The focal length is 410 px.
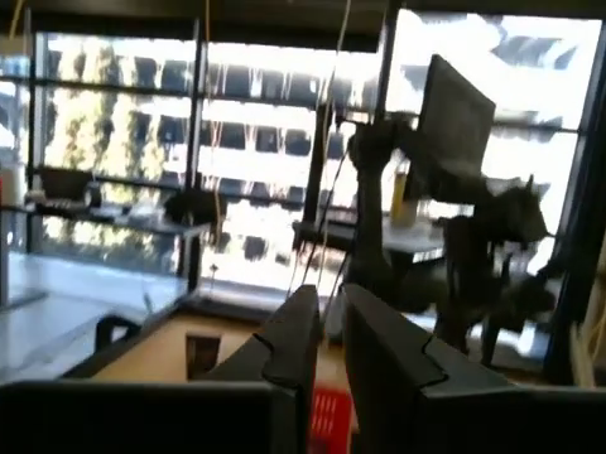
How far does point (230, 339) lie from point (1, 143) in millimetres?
3856

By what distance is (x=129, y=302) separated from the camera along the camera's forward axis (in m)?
3.042

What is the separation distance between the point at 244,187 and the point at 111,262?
4.491 feet

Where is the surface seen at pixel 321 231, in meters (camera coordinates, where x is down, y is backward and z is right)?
(0.014, -1.311, 0.056)

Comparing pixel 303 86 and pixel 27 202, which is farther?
pixel 303 86

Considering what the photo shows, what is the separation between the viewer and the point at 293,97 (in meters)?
3.162

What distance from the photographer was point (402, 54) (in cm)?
125.8

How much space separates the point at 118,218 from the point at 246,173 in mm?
1387

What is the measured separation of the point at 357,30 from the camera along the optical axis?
2802mm

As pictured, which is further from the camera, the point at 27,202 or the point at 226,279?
the point at 226,279

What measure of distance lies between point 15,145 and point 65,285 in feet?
4.542

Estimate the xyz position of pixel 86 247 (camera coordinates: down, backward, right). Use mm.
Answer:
(184, -3521, -1912)

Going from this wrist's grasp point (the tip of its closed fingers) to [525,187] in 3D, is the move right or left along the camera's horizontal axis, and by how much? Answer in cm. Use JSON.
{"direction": "right", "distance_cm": 28.1}

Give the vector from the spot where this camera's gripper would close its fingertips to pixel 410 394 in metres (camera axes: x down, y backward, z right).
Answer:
(0.004, 0.050, 0.009)

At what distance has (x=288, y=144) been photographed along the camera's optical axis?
10.583 feet

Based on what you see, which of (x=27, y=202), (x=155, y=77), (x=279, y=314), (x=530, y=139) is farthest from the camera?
(x=155, y=77)

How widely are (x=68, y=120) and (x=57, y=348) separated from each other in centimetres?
212.7

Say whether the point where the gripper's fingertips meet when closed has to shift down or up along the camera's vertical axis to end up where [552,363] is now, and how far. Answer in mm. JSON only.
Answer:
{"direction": "down", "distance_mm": 227}

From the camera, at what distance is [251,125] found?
3.255 meters

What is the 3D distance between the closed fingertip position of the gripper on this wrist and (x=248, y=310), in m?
0.780

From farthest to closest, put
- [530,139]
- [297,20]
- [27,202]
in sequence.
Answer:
[297,20], [530,139], [27,202]

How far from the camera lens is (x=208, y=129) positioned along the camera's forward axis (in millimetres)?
3312

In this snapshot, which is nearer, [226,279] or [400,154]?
[400,154]

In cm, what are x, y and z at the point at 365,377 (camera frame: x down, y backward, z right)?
(3.0, -8.1, 1.2)

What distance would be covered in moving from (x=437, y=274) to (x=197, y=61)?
2832 millimetres

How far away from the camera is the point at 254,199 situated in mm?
3344

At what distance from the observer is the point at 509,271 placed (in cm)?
54.0
